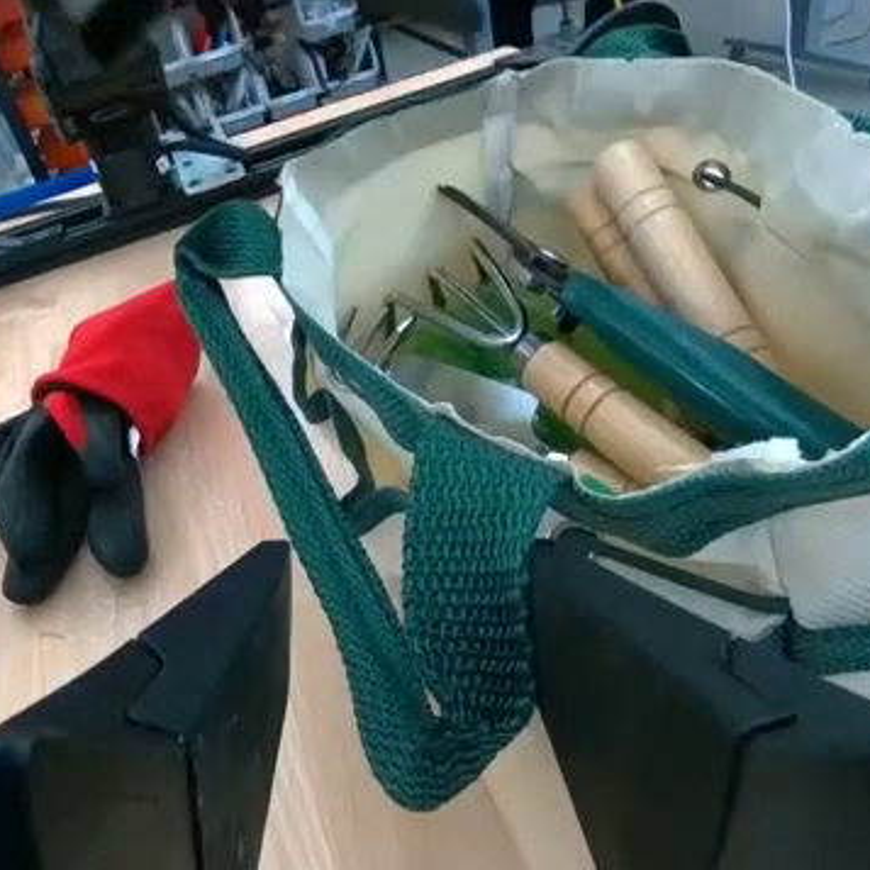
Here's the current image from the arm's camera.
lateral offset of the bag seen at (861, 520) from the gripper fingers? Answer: right: 6.7 centimeters
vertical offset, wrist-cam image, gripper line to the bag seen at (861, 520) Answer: up: 0.4 centimeters
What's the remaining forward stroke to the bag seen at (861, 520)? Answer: 0.8 centimeters
